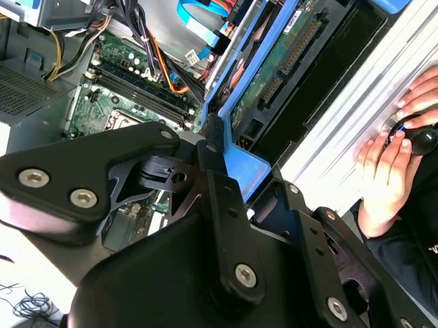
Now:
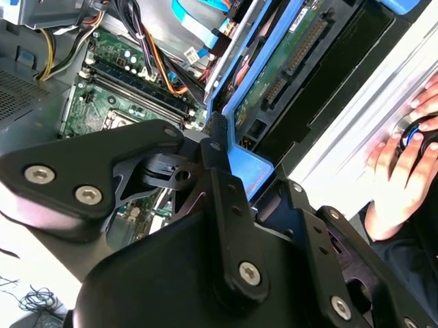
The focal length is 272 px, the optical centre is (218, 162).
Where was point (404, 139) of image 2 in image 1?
[391, 137]
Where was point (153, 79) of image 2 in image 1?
[155, 80]
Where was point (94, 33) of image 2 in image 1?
[100, 36]
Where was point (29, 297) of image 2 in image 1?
[24, 303]
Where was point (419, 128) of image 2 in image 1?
[404, 126]
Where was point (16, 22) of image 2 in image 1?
[35, 24]
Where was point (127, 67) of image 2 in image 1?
[131, 69]
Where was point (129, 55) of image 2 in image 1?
[132, 57]
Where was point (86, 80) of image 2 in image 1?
[92, 81]
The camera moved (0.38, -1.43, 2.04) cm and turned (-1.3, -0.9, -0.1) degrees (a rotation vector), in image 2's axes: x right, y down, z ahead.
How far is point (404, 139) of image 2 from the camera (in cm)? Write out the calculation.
Same point in image 1: (391, 137)
Lens distortion: small
Without the rotation = (391, 137) rotated by (1.3, 0.9, 0.1) degrees = (398, 131)
Shift in y = 131 − 139 = -8 px, too small to triangulate
Depth by eye ≈ 40.4 cm
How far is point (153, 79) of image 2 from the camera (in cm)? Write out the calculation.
Same point in image 1: (155, 80)
Lens distortion: small
Without the rotation = (155, 80) rotated by (1.3, 0.9, 0.1) degrees = (159, 73)
Shift in x = 159 − 153 = 6 px, too small to triangulate
Depth by eye ≈ 34.0 cm
